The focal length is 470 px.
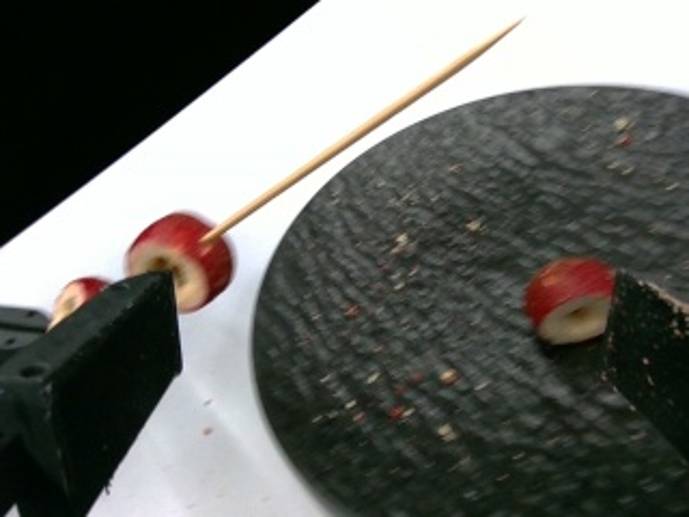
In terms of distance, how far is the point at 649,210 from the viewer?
16.8 cm

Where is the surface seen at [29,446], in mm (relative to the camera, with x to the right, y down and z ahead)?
(-40, 24, 60)

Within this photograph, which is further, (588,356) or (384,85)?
(384,85)

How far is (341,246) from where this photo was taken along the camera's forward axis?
22.3 centimetres

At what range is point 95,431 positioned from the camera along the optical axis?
0.067m

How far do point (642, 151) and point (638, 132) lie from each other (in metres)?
0.011

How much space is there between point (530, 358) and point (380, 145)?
139 millimetres

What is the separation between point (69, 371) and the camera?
0.203ft

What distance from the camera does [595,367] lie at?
144 millimetres

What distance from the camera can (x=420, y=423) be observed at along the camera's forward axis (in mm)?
154

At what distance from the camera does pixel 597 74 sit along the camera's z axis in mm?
251

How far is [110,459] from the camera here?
0.229ft

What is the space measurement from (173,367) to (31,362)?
31mm

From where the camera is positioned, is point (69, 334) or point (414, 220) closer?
point (69, 334)

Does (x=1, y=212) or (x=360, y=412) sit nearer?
(x=360, y=412)

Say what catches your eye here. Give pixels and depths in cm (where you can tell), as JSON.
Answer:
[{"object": "thin wooden skewer", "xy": [362, 130]}, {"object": "round black plate", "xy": [500, 429], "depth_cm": 14.2}]

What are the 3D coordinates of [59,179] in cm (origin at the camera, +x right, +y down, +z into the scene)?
(-45.7, -12.6, 75.6)
